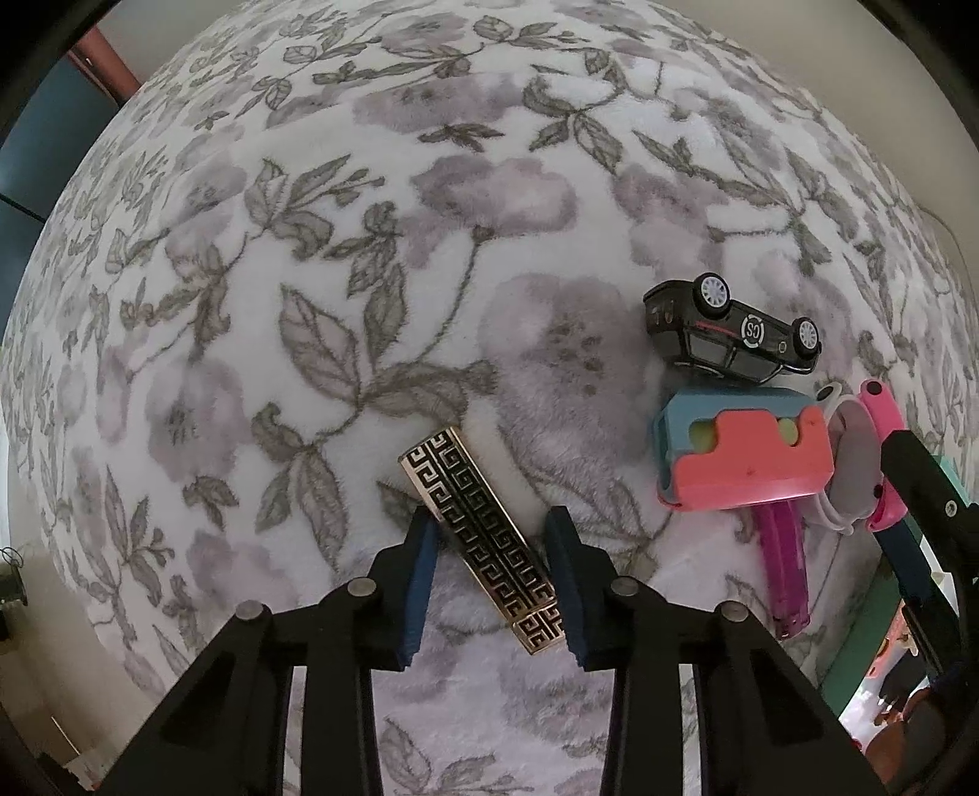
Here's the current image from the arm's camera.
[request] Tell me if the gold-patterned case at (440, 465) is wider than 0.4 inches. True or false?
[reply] true
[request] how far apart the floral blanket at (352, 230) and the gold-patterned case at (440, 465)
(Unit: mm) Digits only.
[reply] 102
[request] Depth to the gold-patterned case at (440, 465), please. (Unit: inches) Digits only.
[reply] 4.8
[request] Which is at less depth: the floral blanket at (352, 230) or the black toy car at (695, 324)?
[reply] black toy car
